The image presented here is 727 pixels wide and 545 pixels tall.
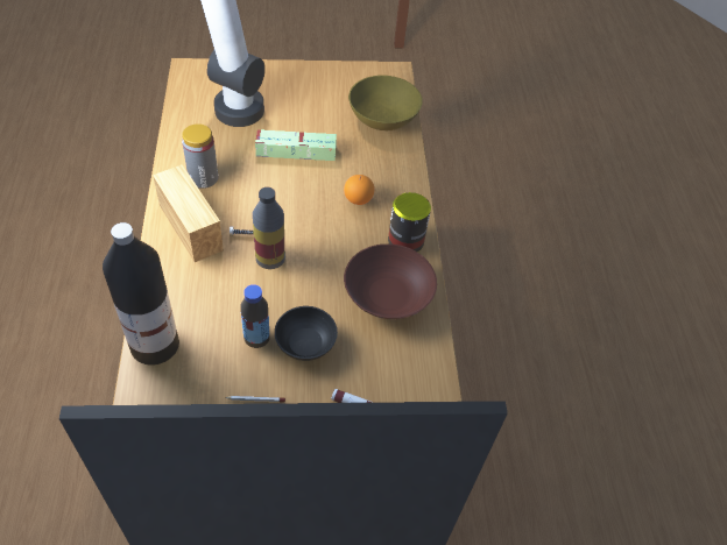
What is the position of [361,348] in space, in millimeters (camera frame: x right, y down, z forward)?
(-3, 139, 1358)

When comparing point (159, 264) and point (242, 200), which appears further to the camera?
point (242, 200)

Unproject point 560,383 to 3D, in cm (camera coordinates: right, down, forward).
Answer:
(54.1, 30.5, 205.1)

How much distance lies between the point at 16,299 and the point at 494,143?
1.637 m

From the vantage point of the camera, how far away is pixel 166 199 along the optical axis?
1.453 meters

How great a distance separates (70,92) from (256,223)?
1.662m

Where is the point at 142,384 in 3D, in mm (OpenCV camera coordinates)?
(-384, 195, 1282)

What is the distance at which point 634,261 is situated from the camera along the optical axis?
234.3cm

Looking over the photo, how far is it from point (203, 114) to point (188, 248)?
41.9cm

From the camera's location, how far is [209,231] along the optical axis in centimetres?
141.2

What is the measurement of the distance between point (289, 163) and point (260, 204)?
12.71 inches

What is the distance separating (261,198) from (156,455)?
47.8 cm

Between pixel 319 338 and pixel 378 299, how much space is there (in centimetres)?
14.2

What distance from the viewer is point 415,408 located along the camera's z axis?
3.456ft

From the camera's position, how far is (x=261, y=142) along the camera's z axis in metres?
1.622

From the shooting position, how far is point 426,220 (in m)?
1.441

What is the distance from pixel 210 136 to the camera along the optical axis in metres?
1.490

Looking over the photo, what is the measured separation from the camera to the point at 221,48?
1545 mm

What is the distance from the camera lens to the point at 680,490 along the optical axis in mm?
1882
